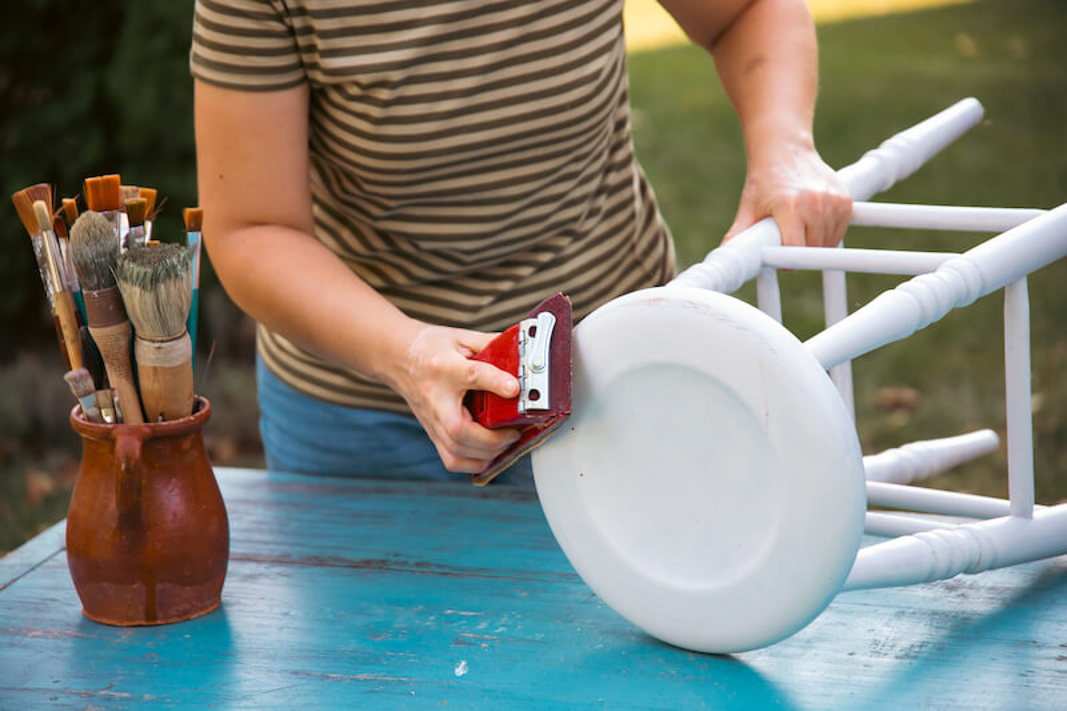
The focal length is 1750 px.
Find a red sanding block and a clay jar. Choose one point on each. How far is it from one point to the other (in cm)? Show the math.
Red sanding block: at (535, 382), depth ≈ 138.7 cm
Clay jar: at (147, 523), depth ≈ 151.0 cm
Gap across the image ≈ 35.7 cm
Depth gap = 151.0 - 138.7 = 12.3 cm
Total distance = √(gap across the image² + depth gap²) = √(35.7² + 12.3²) = 37.8 cm
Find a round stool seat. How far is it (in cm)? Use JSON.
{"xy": [702, 471], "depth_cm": 139.9}
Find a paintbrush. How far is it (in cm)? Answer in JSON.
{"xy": [106, 303], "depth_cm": 148.4}
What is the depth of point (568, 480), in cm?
147.1
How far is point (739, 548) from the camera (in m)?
1.39
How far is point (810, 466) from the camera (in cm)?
132.8
